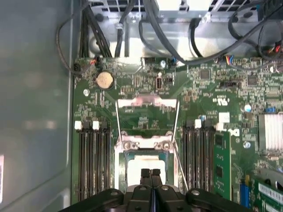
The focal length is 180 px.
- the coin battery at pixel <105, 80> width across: 2.3 cm.
